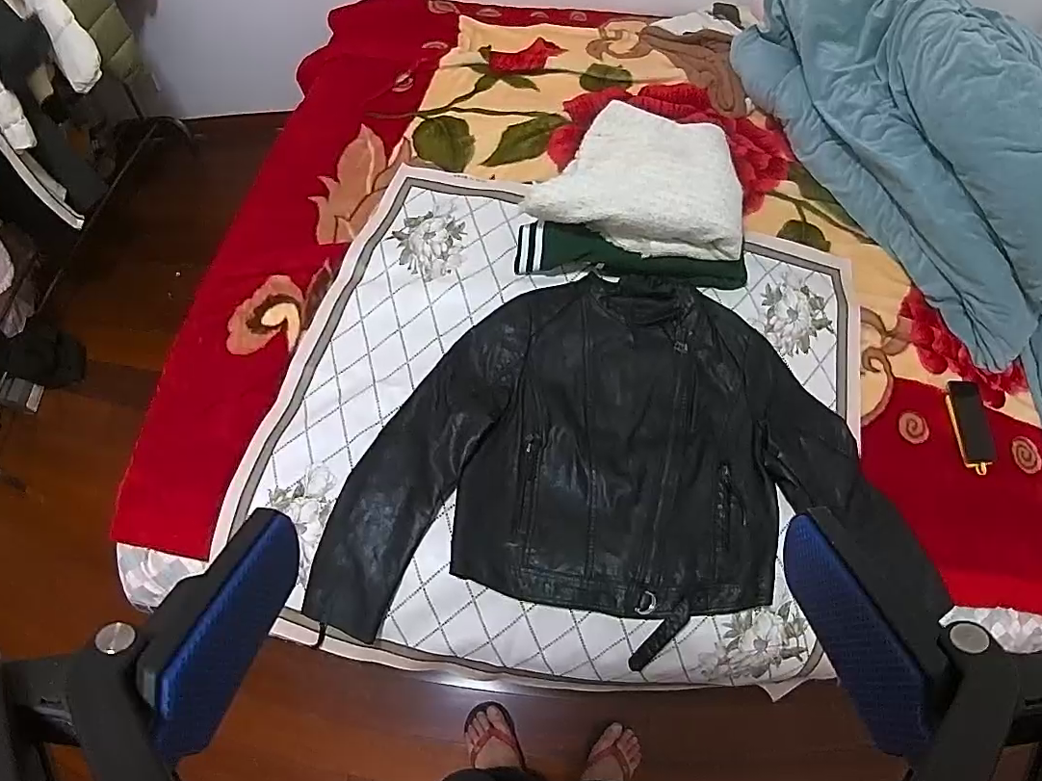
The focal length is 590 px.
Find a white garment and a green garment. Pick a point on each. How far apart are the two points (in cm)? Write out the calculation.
White garment: at (654, 183), depth ≈ 83.6 cm
Green garment: at (546, 245), depth ≈ 89.9 cm
Offset across the image ≈ 17.9 cm
Depth offset = 89.9 - 83.6 = 6.3 cm
Distance = √(offset across the image² + depth offset²) = √(17.9² + 6.3²) = 19.0 cm
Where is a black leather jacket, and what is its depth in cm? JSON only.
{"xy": [616, 435], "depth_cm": 77.4}
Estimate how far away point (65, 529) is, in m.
1.064
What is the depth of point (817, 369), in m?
0.838
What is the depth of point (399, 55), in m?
1.241
